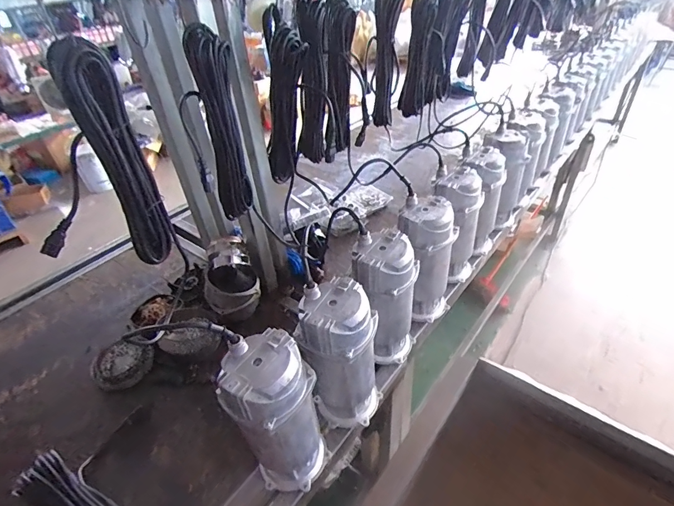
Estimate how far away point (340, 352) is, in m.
0.661
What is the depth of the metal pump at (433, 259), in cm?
91.5
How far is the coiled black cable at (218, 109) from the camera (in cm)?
73.1
